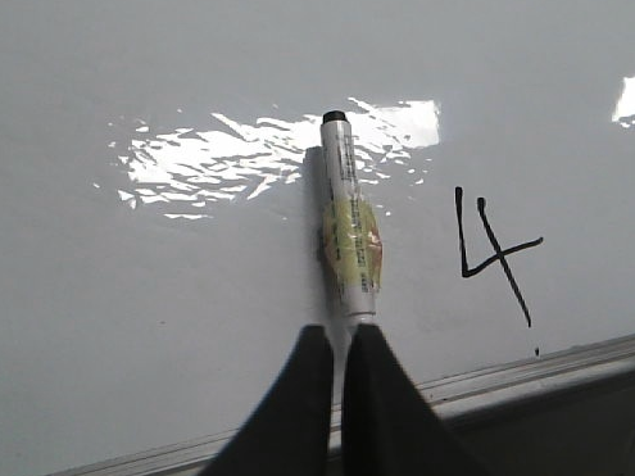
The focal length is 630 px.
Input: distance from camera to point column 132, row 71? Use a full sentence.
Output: Looking through the camera, point column 132, row 71 is about 32cm away.
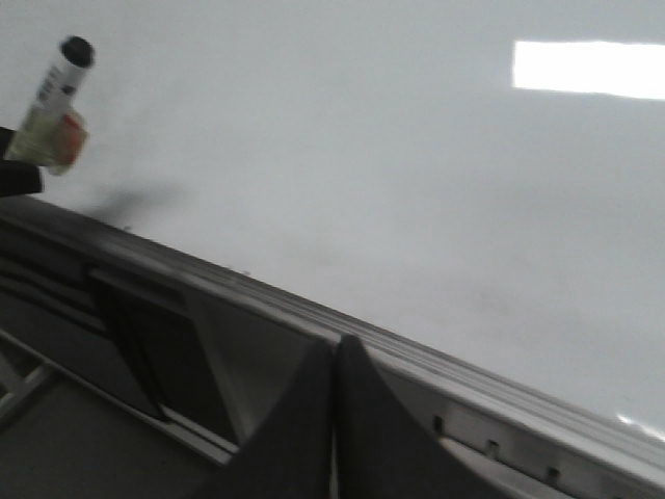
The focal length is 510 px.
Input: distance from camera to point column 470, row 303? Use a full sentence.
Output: Looking through the camera, point column 470, row 303 is about 26cm away.
